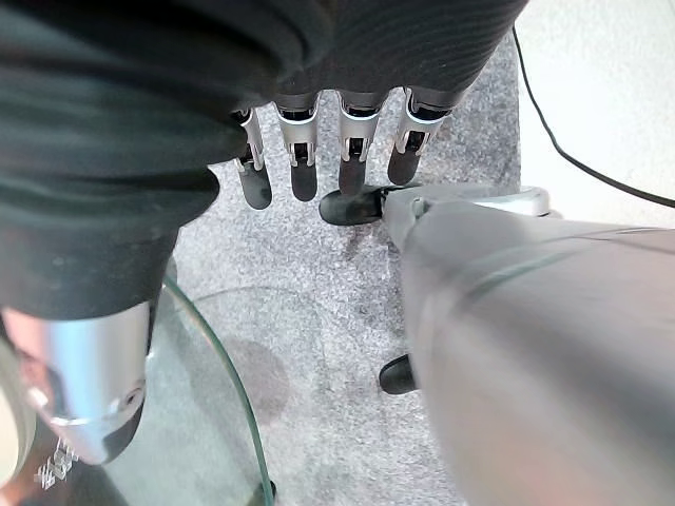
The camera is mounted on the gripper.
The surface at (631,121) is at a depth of 58.3 cm.
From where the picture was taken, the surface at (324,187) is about 63.3 cm away.
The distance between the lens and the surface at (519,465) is 9.6 cm.
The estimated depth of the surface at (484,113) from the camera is 57.9 cm.
